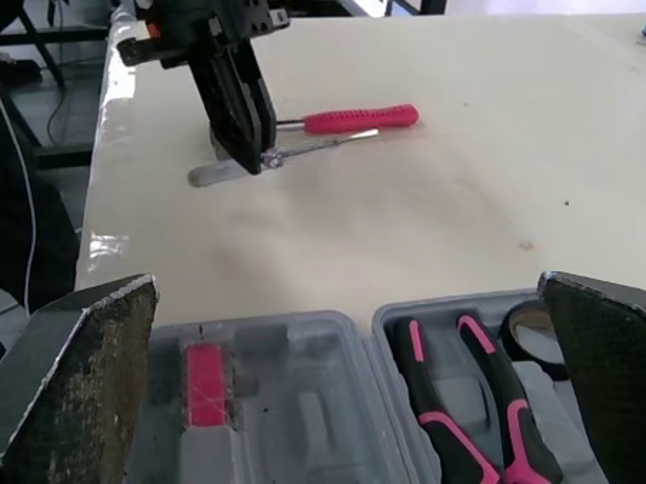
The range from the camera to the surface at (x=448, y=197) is 40.5 cm.
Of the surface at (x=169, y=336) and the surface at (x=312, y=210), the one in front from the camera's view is the surface at (x=169, y=336).
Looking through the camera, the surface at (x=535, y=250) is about 36.6 cm away.
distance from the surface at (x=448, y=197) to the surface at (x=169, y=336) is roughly 22.6 cm
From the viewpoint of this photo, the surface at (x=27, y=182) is 79.3 cm away.
